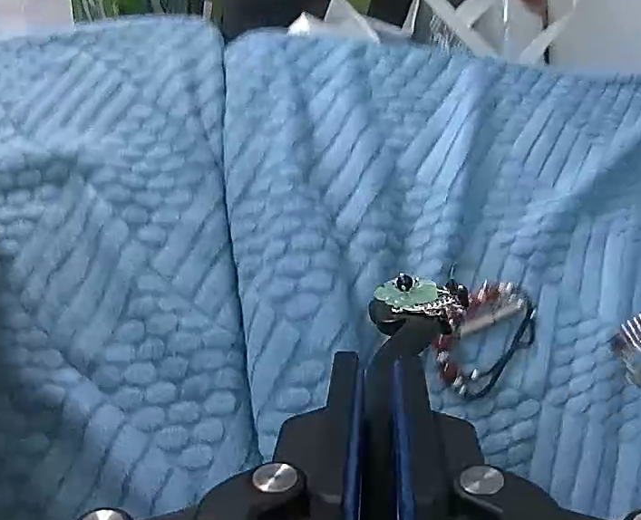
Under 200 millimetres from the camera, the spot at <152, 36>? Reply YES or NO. NO
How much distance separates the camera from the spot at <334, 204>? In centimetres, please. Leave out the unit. 26.2
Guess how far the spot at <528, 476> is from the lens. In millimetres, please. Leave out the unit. 217
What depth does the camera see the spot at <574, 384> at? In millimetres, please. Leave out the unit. 244
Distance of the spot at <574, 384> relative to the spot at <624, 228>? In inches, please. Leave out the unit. 4.5
